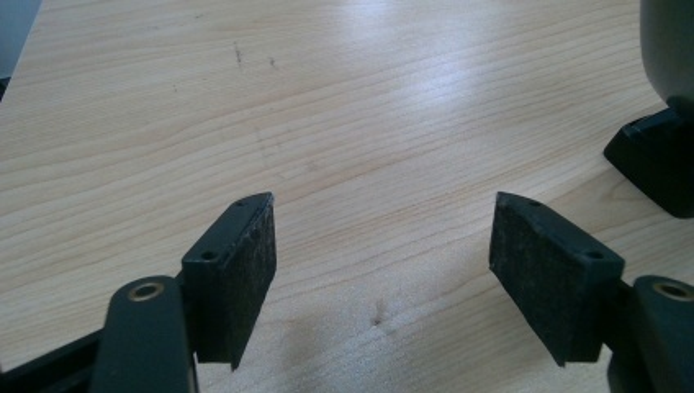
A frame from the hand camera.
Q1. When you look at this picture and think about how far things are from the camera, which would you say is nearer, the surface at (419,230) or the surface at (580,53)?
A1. The surface at (419,230), it seems.

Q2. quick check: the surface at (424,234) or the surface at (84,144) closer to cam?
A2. Pretty sure it's the surface at (424,234).

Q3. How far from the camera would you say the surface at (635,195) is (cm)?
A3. Around 15.5 cm.

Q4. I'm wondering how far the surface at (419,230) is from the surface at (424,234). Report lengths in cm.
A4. They're about 0.3 cm apart.

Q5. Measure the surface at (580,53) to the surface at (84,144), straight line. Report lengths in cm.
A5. Close to 30.2 cm.

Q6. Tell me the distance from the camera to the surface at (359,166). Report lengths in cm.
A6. 17.5 cm from the camera.

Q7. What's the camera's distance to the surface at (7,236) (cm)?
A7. It's about 16.0 cm away.

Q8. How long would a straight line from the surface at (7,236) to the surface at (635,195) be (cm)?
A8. It's about 28.1 cm.

